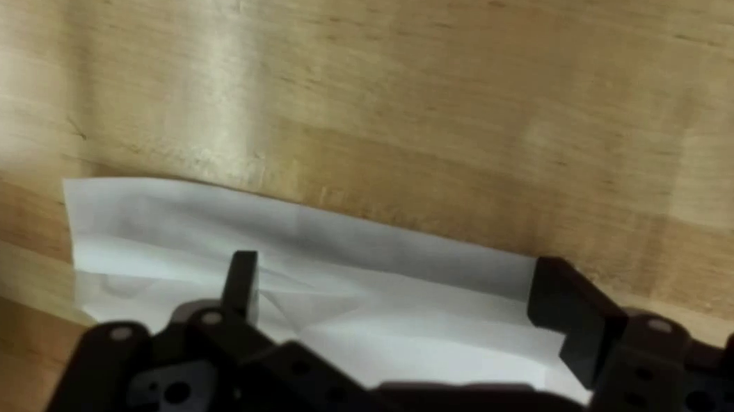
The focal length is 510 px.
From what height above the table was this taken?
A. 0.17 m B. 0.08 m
A.
